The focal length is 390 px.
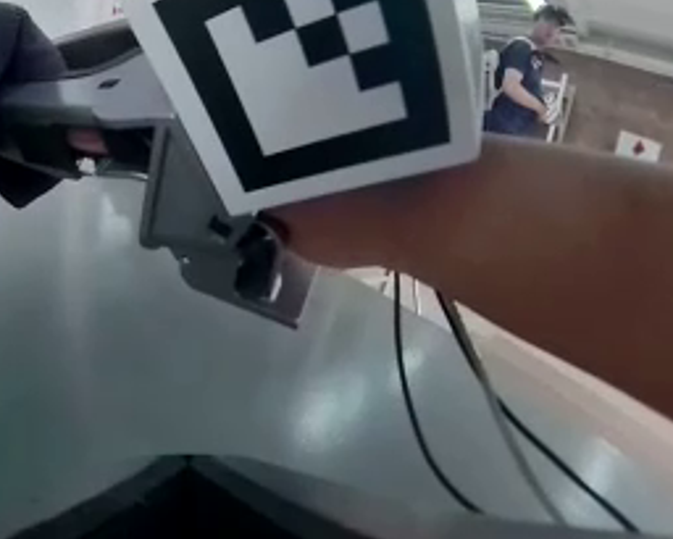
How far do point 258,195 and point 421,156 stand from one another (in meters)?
0.04

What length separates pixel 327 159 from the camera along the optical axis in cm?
9.4

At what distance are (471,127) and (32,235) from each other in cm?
90.5

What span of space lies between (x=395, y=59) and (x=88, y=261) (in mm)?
767

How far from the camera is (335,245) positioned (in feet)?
0.52

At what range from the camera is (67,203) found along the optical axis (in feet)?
2.98

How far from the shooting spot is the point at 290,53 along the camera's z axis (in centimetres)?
7.6

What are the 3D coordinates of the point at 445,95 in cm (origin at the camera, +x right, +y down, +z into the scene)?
(2.4, -3.5, 8.3)

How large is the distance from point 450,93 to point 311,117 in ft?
0.10

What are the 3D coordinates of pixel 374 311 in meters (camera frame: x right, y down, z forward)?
(0.079, 0.085, 0.847)

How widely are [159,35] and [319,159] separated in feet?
0.15

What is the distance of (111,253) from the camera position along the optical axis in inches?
28.78

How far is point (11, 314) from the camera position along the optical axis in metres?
0.45

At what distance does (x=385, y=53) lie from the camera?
0.253 ft

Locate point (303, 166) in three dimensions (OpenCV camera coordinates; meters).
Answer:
(-0.007, -0.025, 0.095)

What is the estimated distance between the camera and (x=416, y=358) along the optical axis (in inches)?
29.01

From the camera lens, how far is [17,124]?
10.4 centimetres
